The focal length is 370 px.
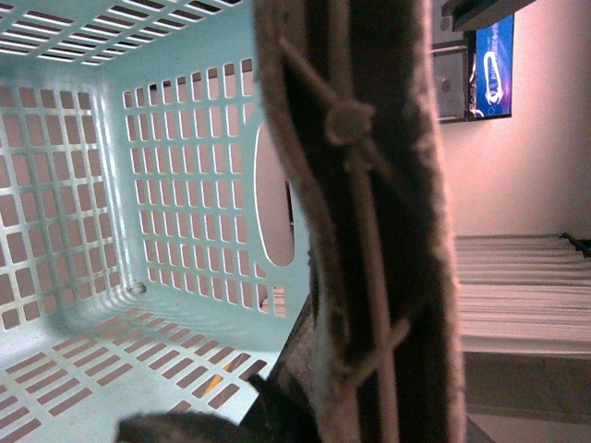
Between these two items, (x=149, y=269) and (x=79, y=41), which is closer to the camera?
(x=79, y=41)

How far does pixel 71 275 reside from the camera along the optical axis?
0.307 m

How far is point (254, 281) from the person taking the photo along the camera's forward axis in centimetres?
28.7

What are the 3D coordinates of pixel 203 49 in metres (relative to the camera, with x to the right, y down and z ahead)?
(-0.062, -0.121, 0.249)

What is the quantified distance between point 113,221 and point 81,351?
0.113 meters

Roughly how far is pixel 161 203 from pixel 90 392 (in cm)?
15.4

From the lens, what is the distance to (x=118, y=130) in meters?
0.315

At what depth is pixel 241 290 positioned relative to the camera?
302 millimetres

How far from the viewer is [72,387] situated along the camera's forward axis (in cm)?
25.0

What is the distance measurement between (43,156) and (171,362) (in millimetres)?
181

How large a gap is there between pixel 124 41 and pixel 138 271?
20.0cm

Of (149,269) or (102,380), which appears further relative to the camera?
(149,269)

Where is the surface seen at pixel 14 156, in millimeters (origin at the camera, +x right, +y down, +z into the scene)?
(-197, -49, 257)

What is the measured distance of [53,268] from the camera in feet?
0.958

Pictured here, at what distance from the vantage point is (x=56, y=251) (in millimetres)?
293

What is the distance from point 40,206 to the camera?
27.6 centimetres

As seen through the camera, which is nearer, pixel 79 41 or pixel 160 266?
pixel 79 41

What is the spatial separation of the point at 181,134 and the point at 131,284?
157 mm

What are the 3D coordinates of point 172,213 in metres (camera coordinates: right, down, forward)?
(-0.107, -0.011, 0.321)

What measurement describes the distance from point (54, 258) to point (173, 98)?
15.9cm

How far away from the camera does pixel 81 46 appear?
25.2 cm
